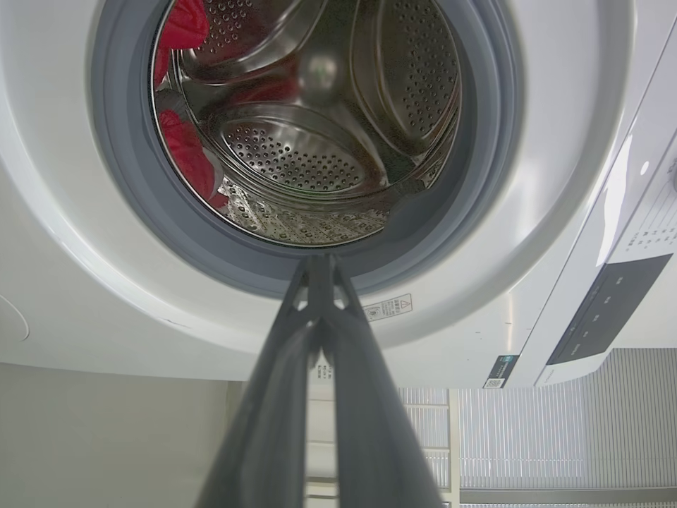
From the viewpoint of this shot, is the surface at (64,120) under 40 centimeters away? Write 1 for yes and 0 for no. 1
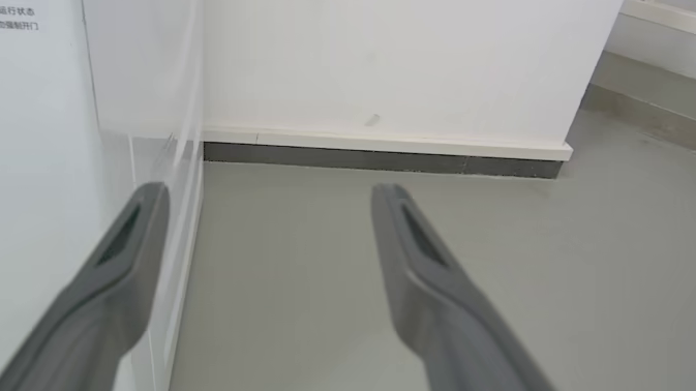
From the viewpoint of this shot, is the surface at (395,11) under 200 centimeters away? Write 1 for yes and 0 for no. 1
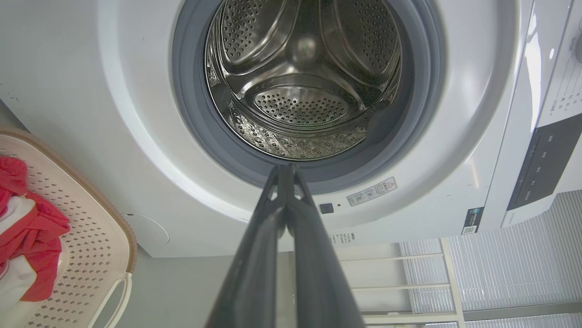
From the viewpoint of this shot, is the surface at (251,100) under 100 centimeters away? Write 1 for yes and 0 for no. 1
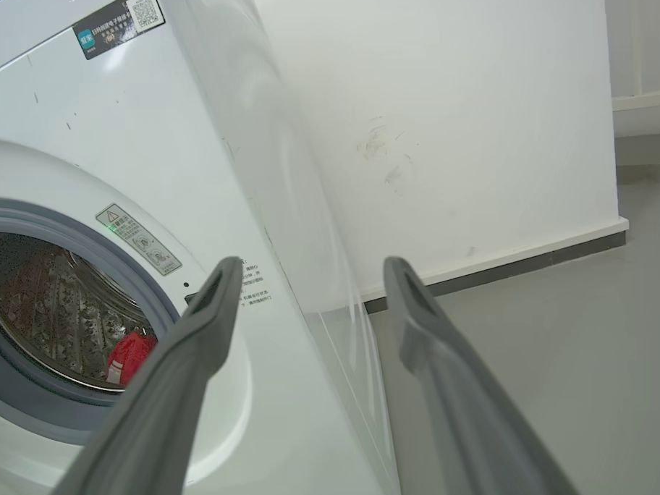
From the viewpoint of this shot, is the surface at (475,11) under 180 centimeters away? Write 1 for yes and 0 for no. 1
